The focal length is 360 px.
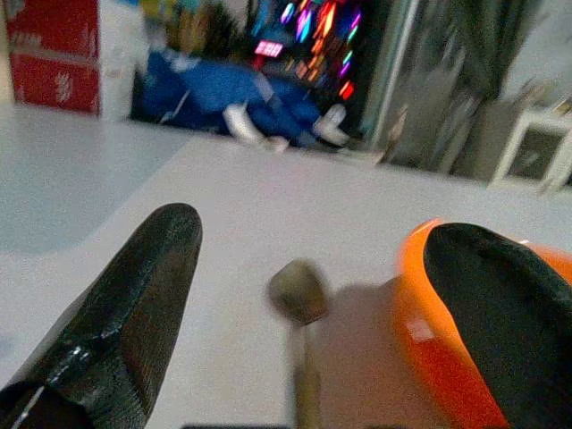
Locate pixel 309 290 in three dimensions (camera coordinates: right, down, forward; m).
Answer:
(0.016, 0.056, 0.259)

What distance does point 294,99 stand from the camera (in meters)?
0.78

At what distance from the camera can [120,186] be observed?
0.38m

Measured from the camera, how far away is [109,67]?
0.63 m

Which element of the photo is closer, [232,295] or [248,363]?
[248,363]

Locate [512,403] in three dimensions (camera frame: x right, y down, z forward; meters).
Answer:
(0.045, 0.038, 0.072)

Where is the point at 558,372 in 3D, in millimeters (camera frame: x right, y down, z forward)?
(46, 27, 61)

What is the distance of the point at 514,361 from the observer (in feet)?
0.23

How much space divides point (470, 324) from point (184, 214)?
0.07 m

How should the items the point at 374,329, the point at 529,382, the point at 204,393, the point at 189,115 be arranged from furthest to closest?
1. the point at 189,115
2. the point at 374,329
3. the point at 204,393
4. the point at 529,382

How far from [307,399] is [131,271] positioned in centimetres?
15.0

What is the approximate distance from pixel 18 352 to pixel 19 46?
0.62 metres

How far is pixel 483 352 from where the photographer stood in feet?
0.27

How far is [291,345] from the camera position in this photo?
216mm

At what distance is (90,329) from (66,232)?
0.868ft

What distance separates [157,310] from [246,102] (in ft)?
2.29

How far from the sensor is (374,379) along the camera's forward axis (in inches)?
8.00

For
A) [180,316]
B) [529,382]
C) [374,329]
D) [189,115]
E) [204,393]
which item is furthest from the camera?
[189,115]

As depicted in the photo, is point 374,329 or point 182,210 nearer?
point 182,210

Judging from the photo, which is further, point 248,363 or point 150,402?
point 248,363

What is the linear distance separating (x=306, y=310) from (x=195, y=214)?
0.17 meters

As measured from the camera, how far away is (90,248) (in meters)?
0.27

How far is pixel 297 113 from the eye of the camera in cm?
79.4
